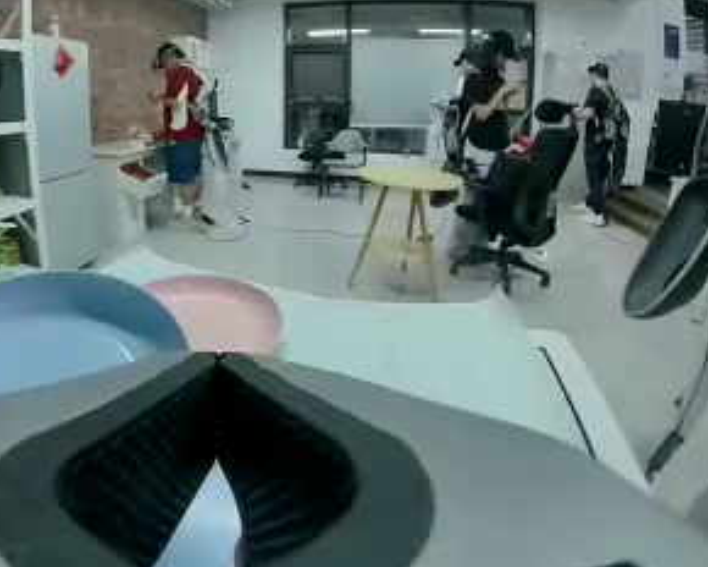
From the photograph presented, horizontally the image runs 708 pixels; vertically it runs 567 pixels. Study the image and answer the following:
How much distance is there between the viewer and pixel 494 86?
7.706ft

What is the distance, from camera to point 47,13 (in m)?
1.557

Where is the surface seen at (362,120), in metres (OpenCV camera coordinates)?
(0.214, -2.244, 5.017)

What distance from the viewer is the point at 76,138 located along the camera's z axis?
1.655 metres

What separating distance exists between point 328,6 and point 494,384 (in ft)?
17.904

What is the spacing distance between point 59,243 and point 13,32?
50.59 inches

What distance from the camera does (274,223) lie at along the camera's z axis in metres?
3.352

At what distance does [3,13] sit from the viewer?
3.896 feet

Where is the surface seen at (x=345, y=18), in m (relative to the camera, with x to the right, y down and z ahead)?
(0.110, -3.578, 4.368)

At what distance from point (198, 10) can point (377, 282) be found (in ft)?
14.686

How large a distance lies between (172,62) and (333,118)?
2931mm

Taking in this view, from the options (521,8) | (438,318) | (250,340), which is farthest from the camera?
(521,8)

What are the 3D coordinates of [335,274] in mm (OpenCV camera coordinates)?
(-119, -55, 2559)

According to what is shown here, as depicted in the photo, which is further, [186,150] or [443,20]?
[443,20]

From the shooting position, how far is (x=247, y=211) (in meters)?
3.600

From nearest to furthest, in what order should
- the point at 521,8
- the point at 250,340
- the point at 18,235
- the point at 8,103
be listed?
the point at 250,340 → the point at 8,103 → the point at 18,235 → the point at 521,8

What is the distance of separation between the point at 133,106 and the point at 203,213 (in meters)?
1.356

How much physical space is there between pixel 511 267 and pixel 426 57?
3.354 meters

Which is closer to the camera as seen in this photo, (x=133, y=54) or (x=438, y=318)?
(x=438, y=318)

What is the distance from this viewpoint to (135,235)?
2.639m

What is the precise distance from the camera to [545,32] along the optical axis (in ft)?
13.580

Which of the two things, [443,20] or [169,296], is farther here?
[443,20]

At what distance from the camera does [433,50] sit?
14.930 feet
